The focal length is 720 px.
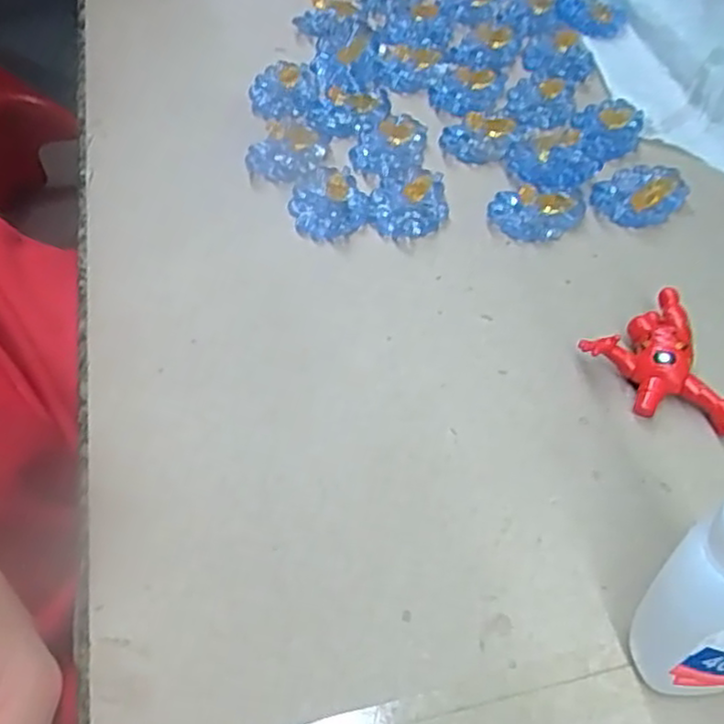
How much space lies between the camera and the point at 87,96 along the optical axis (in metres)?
0.348

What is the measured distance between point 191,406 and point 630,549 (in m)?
0.142

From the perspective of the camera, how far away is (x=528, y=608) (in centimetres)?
19.8

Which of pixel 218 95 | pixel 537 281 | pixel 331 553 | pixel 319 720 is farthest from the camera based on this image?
pixel 218 95

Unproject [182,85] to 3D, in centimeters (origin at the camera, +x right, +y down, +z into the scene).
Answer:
(-8.7, -13.4, 35.1)

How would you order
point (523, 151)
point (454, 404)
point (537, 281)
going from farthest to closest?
point (523, 151), point (537, 281), point (454, 404)

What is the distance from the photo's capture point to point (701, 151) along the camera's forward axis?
30.9cm

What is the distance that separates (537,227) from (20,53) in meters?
0.780

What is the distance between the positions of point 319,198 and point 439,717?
0.194 m

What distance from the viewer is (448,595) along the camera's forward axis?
0.201m

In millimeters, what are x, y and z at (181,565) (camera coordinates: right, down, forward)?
(-52, 59, 207)

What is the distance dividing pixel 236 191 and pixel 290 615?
0.183 meters

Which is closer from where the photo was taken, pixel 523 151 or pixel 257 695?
pixel 257 695

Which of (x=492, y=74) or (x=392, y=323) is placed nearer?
(x=392, y=323)

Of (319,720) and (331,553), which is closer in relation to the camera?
(319,720)

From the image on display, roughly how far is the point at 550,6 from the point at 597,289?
7.10 inches

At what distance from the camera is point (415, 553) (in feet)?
0.683

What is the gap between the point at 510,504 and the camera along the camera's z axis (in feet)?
0.707

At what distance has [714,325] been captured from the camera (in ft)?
0.842

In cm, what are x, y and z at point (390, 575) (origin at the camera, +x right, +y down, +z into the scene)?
(0.8, 6.1, 20.4)

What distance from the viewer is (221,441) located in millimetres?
231

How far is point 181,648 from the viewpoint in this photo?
0.195 meters

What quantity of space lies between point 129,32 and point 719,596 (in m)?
0.376
